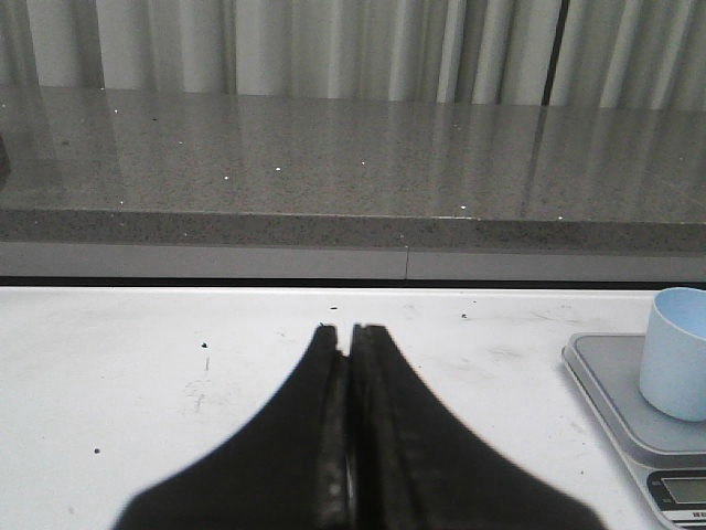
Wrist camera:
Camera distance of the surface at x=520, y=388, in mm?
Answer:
Roughly 504 mm
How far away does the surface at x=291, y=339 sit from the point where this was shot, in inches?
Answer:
Roughly 21.9 in
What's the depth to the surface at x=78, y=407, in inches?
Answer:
Roughly 18.1 in
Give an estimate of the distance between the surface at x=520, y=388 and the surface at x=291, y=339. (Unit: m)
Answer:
Roughly 0.227 m
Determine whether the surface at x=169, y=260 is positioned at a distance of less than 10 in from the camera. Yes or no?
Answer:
No
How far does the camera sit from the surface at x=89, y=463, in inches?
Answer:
Roughly 16.1 in
